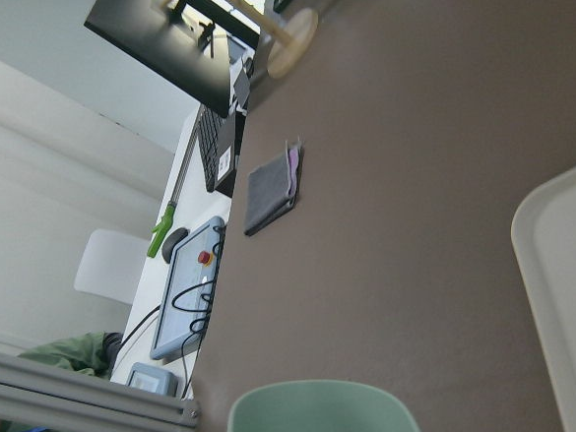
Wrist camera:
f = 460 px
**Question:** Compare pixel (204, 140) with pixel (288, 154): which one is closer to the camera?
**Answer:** pixel (288, 154)

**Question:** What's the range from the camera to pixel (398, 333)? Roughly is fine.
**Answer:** about 424 mm

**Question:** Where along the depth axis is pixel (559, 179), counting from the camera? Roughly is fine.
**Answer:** about 347 mm

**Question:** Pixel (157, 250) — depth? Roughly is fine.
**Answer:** about 1420 mm

